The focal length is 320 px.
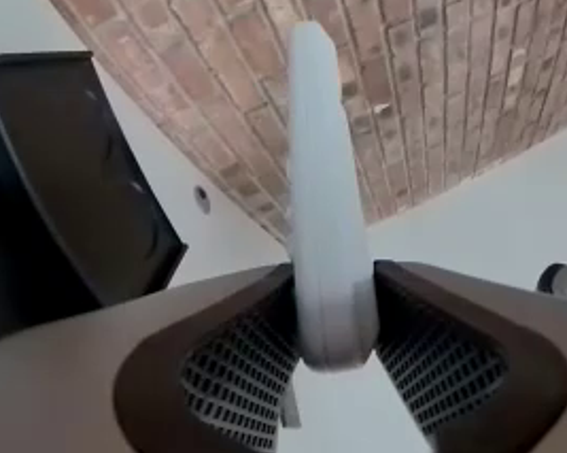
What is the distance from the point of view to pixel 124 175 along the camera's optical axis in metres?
0.320

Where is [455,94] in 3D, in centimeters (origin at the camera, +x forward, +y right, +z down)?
(60.3, 38.2, -27.4)

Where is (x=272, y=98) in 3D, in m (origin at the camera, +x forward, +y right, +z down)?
(0.532, -0.023, -0.219)

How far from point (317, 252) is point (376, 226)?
39.56 inches

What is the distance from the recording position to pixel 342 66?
493 millimetres

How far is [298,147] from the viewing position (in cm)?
10.7

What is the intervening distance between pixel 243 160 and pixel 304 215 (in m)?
0.581

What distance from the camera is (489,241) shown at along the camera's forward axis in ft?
2.970

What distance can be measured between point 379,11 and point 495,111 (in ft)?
1.643

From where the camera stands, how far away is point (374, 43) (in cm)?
45.7

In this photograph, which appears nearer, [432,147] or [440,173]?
[432,147]

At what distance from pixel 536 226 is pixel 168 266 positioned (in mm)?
1031

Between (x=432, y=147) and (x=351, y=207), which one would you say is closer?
(x=351, y=207)

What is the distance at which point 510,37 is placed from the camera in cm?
48.0

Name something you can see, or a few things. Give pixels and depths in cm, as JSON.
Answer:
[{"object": "remote", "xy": [321, 192], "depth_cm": 10.2}]

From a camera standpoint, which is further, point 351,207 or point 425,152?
point 425,152

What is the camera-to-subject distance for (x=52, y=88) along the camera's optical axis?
239mm

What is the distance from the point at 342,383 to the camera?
0.844m
